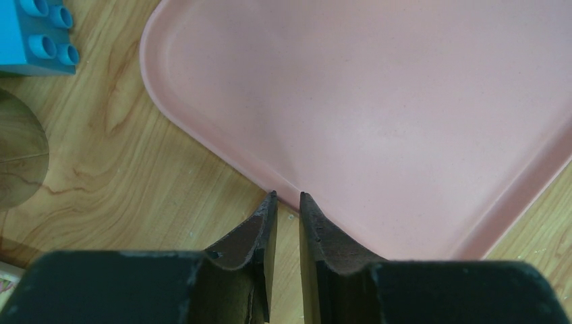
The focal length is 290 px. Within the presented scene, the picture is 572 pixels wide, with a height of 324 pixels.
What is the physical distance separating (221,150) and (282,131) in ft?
0.11

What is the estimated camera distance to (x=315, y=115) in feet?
0.52

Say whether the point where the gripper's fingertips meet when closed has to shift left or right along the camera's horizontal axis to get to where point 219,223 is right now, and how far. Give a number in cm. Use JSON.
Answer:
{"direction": "left", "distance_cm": 3.9}

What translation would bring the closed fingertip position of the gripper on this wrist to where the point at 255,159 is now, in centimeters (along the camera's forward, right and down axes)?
(0.8, -1.8, -2.0)

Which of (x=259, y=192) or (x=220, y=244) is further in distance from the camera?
(x=259, y=192)

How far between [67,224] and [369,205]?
0.17m

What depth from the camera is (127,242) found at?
15.8cm

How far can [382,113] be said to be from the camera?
0.533 feet

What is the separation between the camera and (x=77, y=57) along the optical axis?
13.6 centimetres

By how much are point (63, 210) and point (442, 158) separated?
0.21 m

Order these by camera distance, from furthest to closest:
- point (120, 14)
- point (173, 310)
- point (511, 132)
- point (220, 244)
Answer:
point (511, 132) → point (120, 14) → point (220, 244) → point (173, 310)

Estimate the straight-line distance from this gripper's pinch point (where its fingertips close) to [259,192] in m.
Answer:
0.02

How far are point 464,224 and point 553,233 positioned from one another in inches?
2.70

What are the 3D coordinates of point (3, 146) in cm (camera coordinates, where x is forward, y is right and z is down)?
(12.2, -12.1, -0.8)

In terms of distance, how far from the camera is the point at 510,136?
0.17m

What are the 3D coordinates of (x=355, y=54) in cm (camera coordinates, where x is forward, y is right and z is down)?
(15.5, 3.4, -5.9)

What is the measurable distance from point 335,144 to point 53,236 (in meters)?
0.16

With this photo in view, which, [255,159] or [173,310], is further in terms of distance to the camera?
[255,159]

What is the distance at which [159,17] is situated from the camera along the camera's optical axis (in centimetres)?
13.9

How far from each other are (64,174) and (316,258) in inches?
5.75

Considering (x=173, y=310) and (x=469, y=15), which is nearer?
(x=173, y=310)

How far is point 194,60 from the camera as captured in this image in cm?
14.6

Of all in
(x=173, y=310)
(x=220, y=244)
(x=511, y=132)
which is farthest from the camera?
(x=511, y=132)

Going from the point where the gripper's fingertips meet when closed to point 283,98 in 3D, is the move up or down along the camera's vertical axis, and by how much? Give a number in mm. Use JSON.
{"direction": "up", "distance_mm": 53}

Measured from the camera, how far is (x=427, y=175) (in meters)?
0.17

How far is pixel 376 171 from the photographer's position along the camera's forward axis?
16.8cm

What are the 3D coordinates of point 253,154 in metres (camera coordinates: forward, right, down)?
(0.157, -0.020, -0.006)
